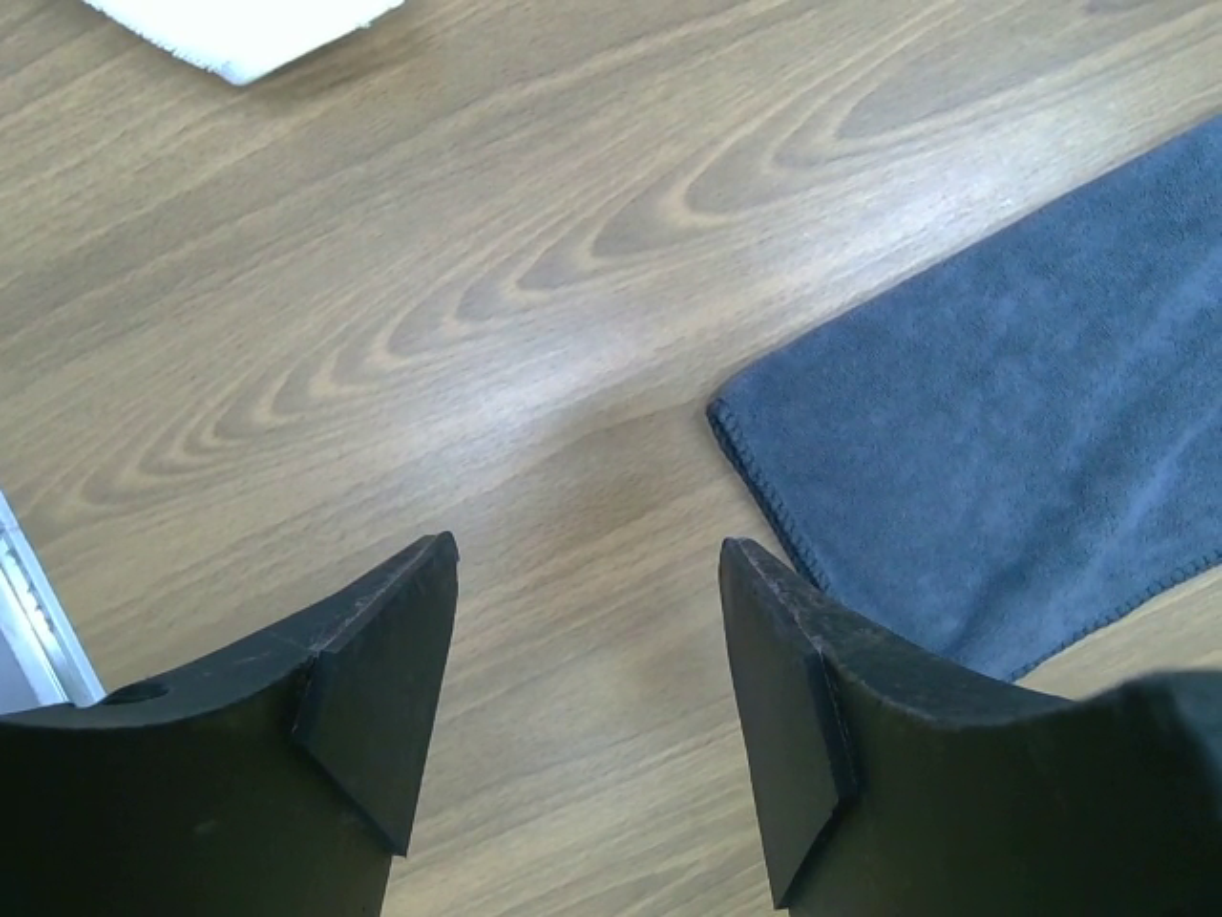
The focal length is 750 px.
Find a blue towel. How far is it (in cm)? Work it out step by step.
Pixel: (982, 457)
Edges: (957, 256), (1141, 601)
Span in the image = sqrt((1141 - 957)**2 + (601 - 256)**2) = 391 px
Actual span ~ 13.9 cm
Depth = focal length * actual span / span in the image = 750 * 13.9 / 391 = 26.7 cm
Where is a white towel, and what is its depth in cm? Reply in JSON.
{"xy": [239, 39], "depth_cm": 22.2}
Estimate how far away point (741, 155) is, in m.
0.254
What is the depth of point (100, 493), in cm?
25.5
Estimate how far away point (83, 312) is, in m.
0.252
